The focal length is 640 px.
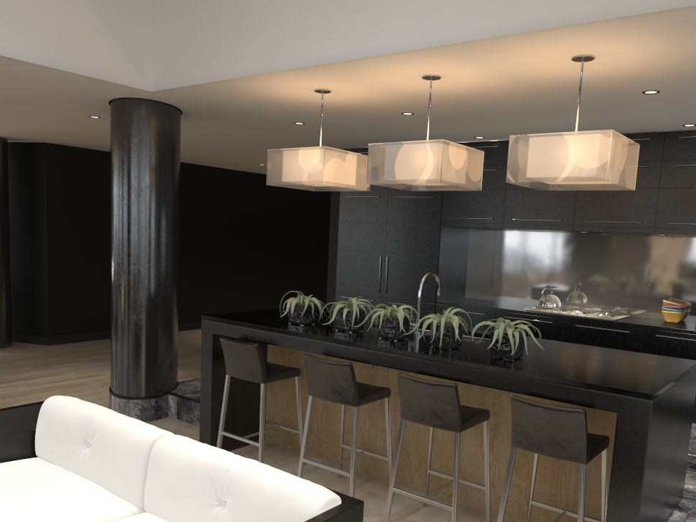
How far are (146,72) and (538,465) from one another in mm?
3996

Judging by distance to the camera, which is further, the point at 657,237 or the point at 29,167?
the point at 29,167

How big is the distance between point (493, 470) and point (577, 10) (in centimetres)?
262

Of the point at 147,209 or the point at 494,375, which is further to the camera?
the point at 147,209

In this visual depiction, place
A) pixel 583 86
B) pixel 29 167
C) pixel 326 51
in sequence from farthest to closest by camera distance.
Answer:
pixel 29 167 > pixel 583 86 > pixel 326 51

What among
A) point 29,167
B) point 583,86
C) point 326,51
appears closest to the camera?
point 326,51

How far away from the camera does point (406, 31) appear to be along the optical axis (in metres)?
3.67

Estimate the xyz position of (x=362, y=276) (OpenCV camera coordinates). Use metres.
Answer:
(0.17, 0.19, 7.68)

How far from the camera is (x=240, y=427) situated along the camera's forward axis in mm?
4936

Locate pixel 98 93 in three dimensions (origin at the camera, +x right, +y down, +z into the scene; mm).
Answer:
(-1985, -1329, 5235)

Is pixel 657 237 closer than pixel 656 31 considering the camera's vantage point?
No

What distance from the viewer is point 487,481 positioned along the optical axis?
3711 mm

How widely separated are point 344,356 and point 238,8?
8.06 feet

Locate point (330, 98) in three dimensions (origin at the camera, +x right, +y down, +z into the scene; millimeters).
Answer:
(-136, -1233, 5033)

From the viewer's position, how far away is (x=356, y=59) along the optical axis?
12.8 ft

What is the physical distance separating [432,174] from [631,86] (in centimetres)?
147

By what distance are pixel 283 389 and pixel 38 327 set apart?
17.5ft

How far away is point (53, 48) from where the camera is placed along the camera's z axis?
4459 mm

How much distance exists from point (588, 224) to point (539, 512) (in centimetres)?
318

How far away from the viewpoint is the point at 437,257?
23.2 feet

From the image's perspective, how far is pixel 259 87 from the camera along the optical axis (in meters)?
4.75

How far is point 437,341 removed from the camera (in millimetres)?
3795

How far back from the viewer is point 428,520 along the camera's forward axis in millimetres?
3808
